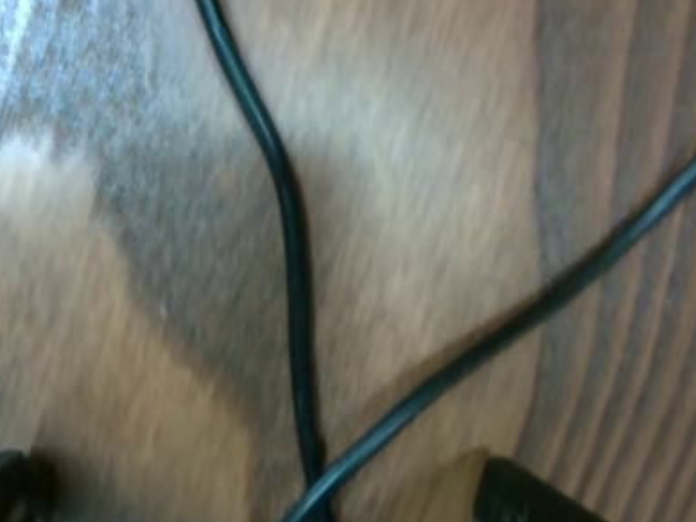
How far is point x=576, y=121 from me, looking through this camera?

about 101 mm

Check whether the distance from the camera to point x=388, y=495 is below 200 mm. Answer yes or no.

yes

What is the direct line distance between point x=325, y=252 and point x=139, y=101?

about 38 mm

